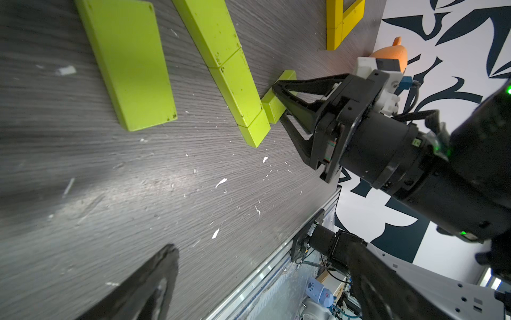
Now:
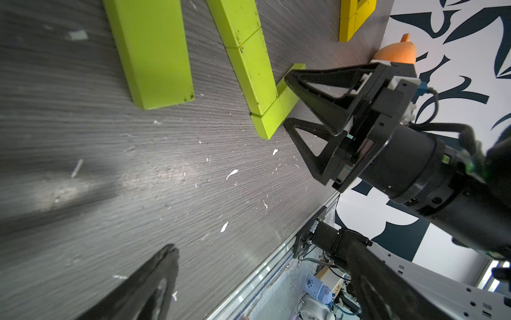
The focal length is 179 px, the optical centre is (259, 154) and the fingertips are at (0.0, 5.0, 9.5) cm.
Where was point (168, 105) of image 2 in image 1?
[152, 125]
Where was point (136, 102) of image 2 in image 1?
[122, 124]
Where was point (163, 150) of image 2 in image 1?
[150, 165]
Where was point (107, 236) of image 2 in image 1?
[99, 247]
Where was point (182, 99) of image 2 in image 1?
[165, 119]
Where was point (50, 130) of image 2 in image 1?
[44, 154]
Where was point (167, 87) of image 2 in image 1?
[150, 109]
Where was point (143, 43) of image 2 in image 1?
[125, 73]
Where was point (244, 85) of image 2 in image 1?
[228, 100]
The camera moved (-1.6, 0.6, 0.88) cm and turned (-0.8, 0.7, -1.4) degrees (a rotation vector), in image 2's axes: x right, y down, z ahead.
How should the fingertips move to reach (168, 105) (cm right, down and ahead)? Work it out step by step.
Match in image 1: (152, 125)
Lens distortion: small
Without the rotation = (152, 125) rotated by (0.8, -0.7, 1.4) degrees = (150, 120)
Shift in x = 150 − 168 = -18 px
Pixels from centre = 150 − 259 = -109 px
Depth = (focal length × move right − pixels from centre × move ahead) ÷ shift = (179 × (-1.6) − (-109) × 0.88) ÷ (-18) = (-286.4 − (-95.92)) ÷ (-18) = -190.48 ÷ (-18) = 10.6 cm
Right of the camera ≈ -5.4 cm
Down from the camera ≈ -2.7 cm
From the fingertips = (right, down, depth) − fingertips = (-5.4, -2.7, 10.6) − (0.0, 5.0, 9.5) = (-5.4, -7.7, 1.1) cm
Would the fingertips close on that exact spot? no
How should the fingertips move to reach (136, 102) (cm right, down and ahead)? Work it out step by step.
Match in image 1: (122, 124)
Lens distortion: small
Without the rotation = (122, 124) rotated by (0.8, -0.7, 1.4) degrees = (119, 118)
Shift in x = 119 − 136 = -17 px
Pixels from centre = 119 − 259 = -140 px
Depth = (focal length × move right − pixels from centre × move ahead) ÷ shift = (179 × (-1.6) − (-140) × 0.88) ÷ (-17) = (-286.4 − (-123.2)) ÷ (-17) = -163.2 ÷ (-17) = 9.6 cm
Right of the camera ≈ -6.6 cm
Down from the camera ≈ -2.6 cm
From the fingertips = (right, down, depth) − fingertips = (-6.6, -2.6, 9.6) − (0.0, 5.0, 9.5) = (-6.6, -7.6, 0.1) cm
Would the fingertips close on that exact spot? no
